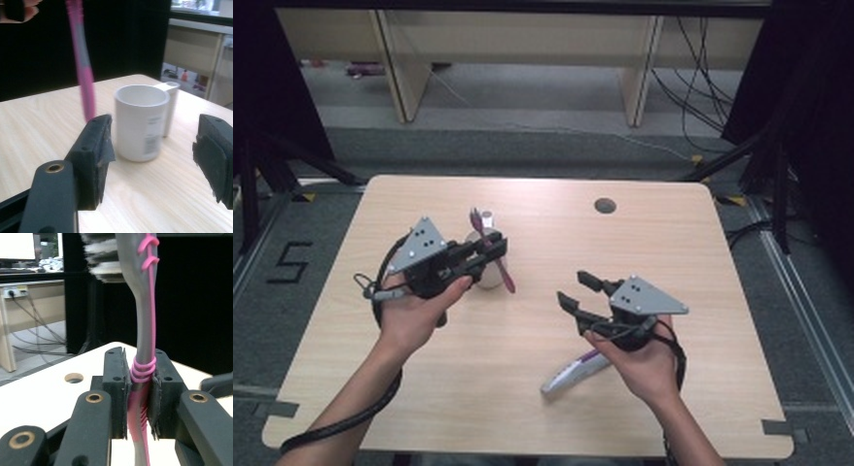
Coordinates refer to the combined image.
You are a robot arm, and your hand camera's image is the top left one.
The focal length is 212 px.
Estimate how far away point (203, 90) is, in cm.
227.8
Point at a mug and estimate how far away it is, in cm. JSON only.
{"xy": [142, 120], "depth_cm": 27.8}
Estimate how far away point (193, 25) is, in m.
1.653
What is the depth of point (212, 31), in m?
1.566
